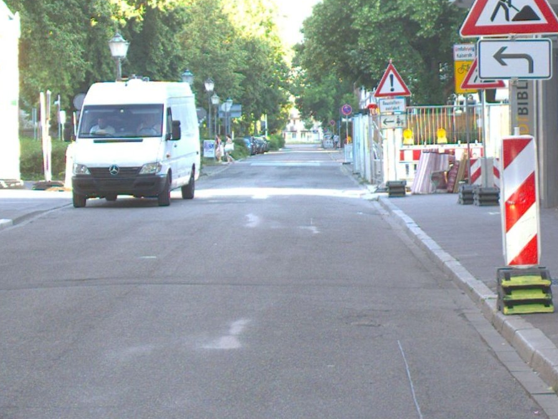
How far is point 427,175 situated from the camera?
50252 millimetres

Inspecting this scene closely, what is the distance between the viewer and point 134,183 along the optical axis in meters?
40.9

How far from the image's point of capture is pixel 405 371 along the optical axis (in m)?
13.6

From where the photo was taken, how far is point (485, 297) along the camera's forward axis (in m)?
19.6

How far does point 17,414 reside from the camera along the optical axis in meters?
11.5

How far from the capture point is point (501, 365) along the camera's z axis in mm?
14297

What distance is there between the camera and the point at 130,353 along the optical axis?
47.4 ft
